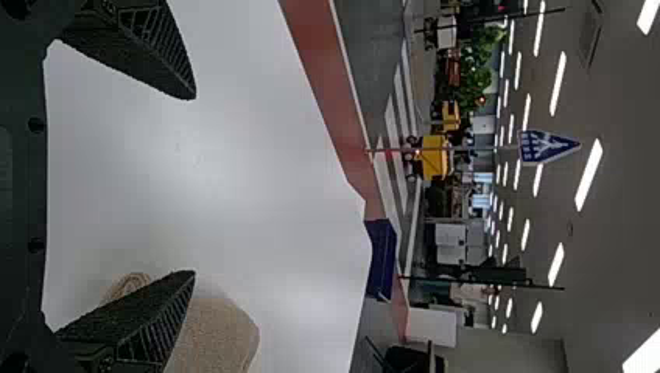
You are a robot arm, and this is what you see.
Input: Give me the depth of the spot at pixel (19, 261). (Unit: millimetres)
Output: 80 millimetres
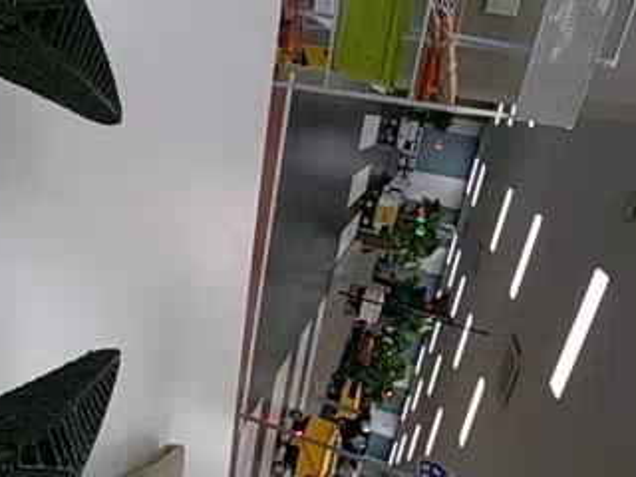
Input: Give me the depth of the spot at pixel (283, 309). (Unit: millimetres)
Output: 4300 millimetres
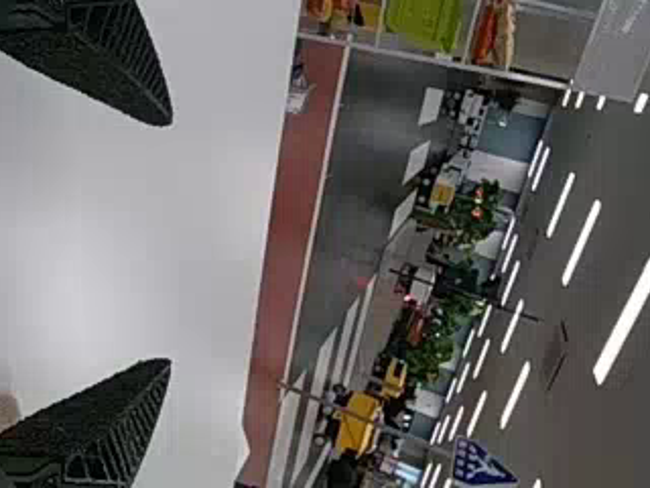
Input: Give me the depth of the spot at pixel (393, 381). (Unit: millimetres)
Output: 8419 millimetres
